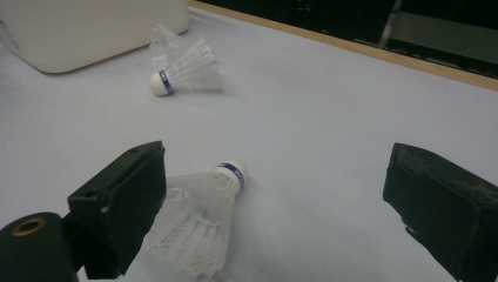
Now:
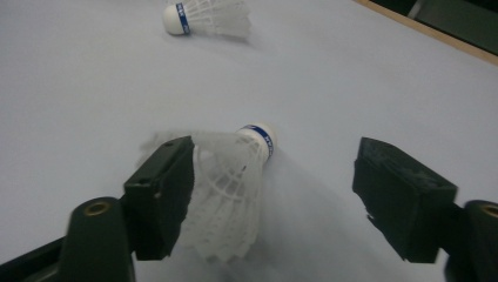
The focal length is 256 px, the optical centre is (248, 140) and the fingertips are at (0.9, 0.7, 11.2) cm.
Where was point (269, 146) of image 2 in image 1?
[239, 178]
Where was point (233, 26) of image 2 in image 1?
[207, 81]
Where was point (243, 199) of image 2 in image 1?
[215, 224]
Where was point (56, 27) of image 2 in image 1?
[65, 104]
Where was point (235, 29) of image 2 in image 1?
[210, 84]
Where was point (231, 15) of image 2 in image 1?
[205, 73]
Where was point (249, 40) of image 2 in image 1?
[224, 90]
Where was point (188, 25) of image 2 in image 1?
[171, 86]
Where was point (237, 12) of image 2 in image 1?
[210, 70]
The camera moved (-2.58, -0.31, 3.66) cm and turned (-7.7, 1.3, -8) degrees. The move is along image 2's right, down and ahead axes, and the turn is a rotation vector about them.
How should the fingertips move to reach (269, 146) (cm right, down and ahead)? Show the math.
In image 1: (239, 178)
Lens distortion: small
Without the rotation = (239, 178) rotated by (7.7, -1.3, 8) degrees = (231, 141)
Disparity in x = 231 - 269 = -38 px
Pixels from centre = 231 - 248 = -17 px
Depth = (focal length * move right - pixels from centre * move ahead) / disparity = (256 * (-2.58) - (-17) * 3.66) / (-38) = (-660.48 - (-62.22)) / (-38) = -598.26 / (-38) = 15.7 cm
Right of the camera = (x - centre x) * depth / focal length = (269 - 248) * 15.7 / 256 = 1.3 cm
Down from the camera = (y - centre y) * depth / focal length = (146 - 140) * 15.7 / 256 = 0.4 cm
Offset = (right, down, depth) - fingertips = (1.3, 0.4, 15.7) - (0.9, 0.7, 11.2) = (0.4, -0.3, 4.5) cm
Would closing now pinch that exact spot? no
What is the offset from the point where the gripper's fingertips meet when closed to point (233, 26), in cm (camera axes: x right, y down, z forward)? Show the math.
In image 1: (207, 81)
Lens distortion: small
Without the rotation = (207, 81) rotated by (7.7, -1.3, 8) degrees = (211, 37)
Disparity in x = 211 - 233 = -22 px
Pixels from centre = 211 - 248 = -37 px
Depth = (focal length * move right - pixels from centre * move ahead) / disparity = (256 * (-2.58) - (-37) * 3.66) / (-22) = (-660.48 - (-135.42)) / (-22) = -525.06 / (-22) = 23.9 cm
Right of the camera = (x - centre x) * depth / focal length = (233 - 248) * 23.9 / 256 = -1.4 cm
Down from the camera = (y - centre y) * depth / focal length = (26 - 140) * 23.9 / 256 = -10.6 cm
Offset = (right, down, depth) - fingertips = (-1.4, -10.6, 23.9) - (0.9, 0.7, 11.2) = (-2.3, -11.3, 12.7) cm
Would closing now pinch that exact spot? no
